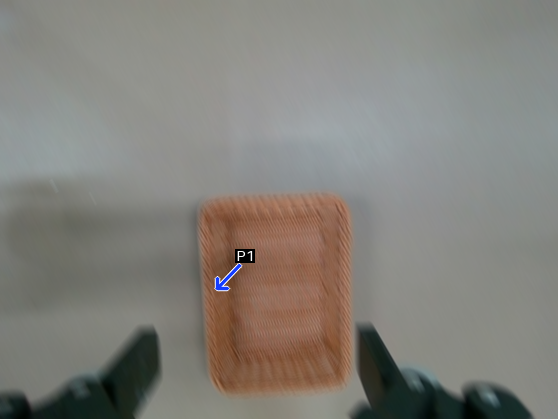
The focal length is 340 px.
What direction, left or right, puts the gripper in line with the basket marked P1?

left

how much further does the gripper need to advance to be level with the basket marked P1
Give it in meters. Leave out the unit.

0.405

